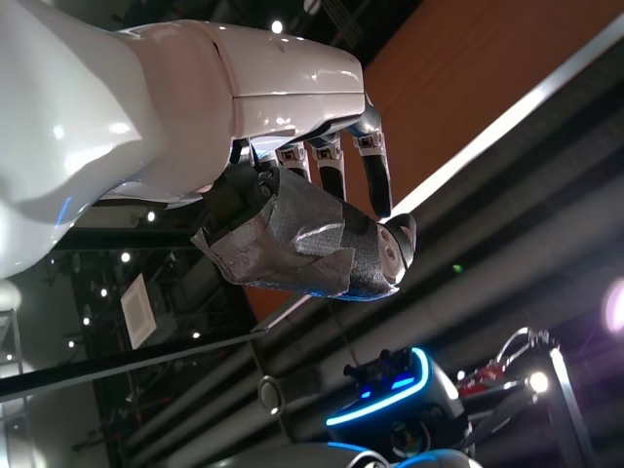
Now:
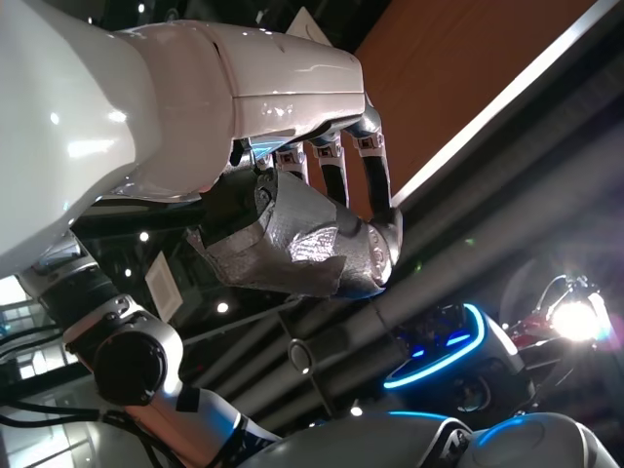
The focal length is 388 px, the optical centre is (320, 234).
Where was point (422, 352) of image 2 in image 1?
[369, 393]
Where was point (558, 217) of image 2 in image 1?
[534, 275]
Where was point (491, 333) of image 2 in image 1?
[435, 378]
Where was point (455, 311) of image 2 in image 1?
[403, 354]
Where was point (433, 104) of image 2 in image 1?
[402, 154]
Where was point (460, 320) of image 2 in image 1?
[406, 363]
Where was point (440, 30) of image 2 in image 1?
[412, 88]
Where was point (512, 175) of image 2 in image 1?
[492, 230]
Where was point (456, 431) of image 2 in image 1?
[373, 464]
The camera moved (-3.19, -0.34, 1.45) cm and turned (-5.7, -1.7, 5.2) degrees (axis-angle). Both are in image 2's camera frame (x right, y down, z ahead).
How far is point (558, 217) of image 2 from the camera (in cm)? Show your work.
Same point in image 1: (534, 275)
Lens distortion: small
Without the rotation = (534, 275) rotated by (5.7, 1.7, -5.2) degrees = (550, 216)
Shift in x = 550 - 558 = -8 px, too small to triangulate
Depth by eye ≈ 189.7 cm
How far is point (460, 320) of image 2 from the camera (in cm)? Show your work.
Same point in image 1: (406, 363)
Lens distortion: small
Without the rotation = (406, 363) rotated by (5.7, 1.7, -5.2) degrees = (425, 314)
Shift in x = 425 - 460 = -35 px
Pixels from centre = 425 - 320 = 105 px
Depth = (focal length · move right - pixels from centre · move ahead) / shift = (388 · (-3.19) - 105 · 1.45) / (-35) = (-1237.72 - 152.25) / (-35) = -1389.97 / (-35) = 39.7 cm
